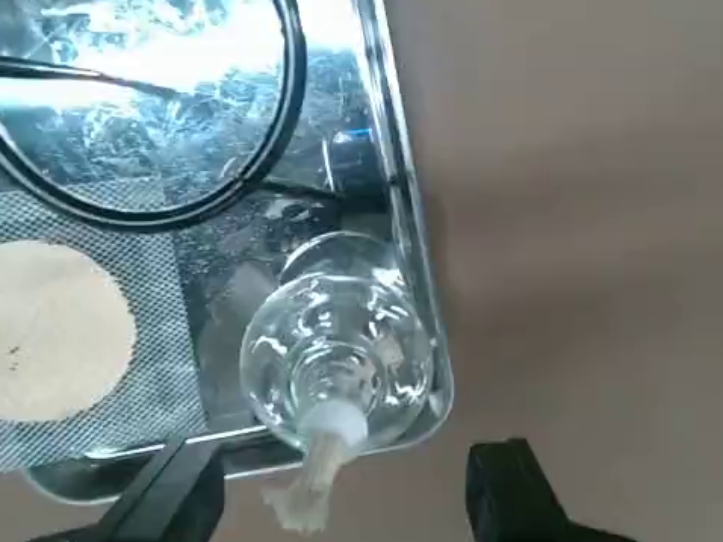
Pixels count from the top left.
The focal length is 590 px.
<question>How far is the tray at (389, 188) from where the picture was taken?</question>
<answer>258mm.</answer>
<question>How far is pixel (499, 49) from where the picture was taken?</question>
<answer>246mm.</answer>
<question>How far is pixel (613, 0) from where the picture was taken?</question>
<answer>240mm.</answer>
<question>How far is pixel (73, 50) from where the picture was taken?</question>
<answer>248mm.</answer>
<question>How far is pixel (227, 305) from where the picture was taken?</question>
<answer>275mm.</answer>
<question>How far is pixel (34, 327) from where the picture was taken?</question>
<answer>261mm.</answer>
